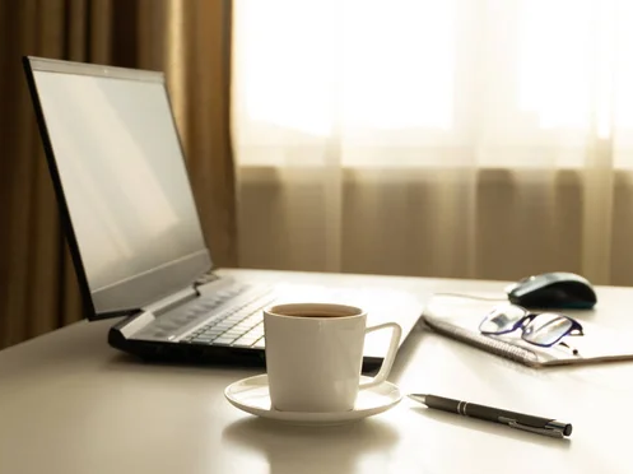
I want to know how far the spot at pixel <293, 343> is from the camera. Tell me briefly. Looks like 4.2 feet.
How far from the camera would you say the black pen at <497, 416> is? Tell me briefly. About 4.3 feet.
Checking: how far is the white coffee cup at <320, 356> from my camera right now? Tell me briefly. It's about 4.2 feet away.
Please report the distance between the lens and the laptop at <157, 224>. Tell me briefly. About 5.9 feet from the camera.
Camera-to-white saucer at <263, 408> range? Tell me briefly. It's about 4.2 feet away.
